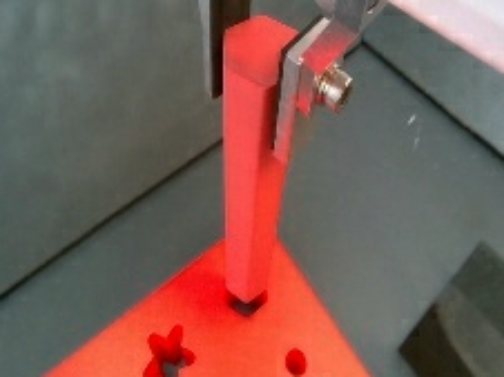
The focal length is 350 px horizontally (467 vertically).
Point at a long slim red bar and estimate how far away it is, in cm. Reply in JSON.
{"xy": [253, 47], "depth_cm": 13.1}
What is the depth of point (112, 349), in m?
0.259
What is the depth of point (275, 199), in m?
0.177
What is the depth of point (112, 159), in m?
0.368
